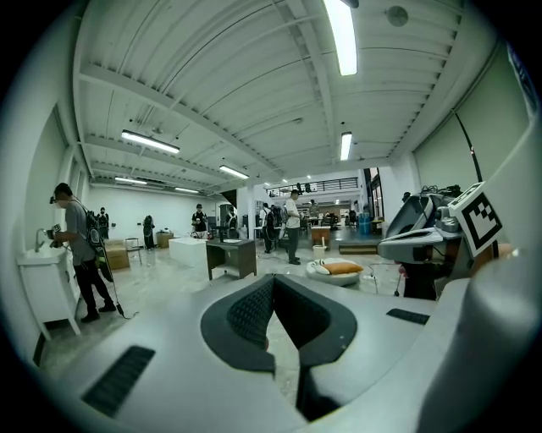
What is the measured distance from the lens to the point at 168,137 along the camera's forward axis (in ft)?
6.569

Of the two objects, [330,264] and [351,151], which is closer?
[330,264]

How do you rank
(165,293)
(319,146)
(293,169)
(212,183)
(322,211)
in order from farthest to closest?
(322,211), (212,183), (293,169), (319,146), (165,293)

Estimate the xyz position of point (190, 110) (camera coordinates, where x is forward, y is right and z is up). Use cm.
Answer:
(148.3, -128.9, 162.9)

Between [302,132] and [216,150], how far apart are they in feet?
6.979

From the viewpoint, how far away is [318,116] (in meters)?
1.903

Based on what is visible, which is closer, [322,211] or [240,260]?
[240,260]

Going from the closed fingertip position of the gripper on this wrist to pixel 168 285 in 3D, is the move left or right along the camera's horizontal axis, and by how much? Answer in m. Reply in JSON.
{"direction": "left", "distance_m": 1.844}

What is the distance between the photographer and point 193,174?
13.594ft

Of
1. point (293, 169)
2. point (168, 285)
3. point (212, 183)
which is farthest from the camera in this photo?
point (212, 183)

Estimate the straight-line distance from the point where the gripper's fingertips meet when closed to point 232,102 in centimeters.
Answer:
235.1

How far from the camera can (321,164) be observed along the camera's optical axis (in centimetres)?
406.9

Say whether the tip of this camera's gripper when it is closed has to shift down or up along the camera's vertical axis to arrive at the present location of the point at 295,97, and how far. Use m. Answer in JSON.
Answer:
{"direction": "up", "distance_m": 1.799}

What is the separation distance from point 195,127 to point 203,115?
38.6cm

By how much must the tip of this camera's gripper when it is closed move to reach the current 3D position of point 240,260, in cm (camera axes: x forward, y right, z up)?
(175.6, -50.9, -66.9)

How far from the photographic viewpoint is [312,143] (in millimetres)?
2812

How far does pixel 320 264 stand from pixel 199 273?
8.024 feet

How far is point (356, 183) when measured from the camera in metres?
5.520

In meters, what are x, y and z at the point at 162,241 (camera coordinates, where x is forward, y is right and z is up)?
(4.111, -4.409, -1.133)

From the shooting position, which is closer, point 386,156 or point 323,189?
point 386,156

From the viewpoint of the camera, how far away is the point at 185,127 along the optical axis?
187.2 cm

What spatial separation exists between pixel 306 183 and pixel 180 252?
580.5 centimetres

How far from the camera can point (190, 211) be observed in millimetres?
5036

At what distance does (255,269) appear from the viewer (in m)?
2.224

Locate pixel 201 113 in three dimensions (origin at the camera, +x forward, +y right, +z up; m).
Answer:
(1.644, -1.191, 1.663)

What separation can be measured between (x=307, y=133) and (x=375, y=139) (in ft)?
5.670

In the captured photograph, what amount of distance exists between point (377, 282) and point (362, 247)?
187.7 centimetres
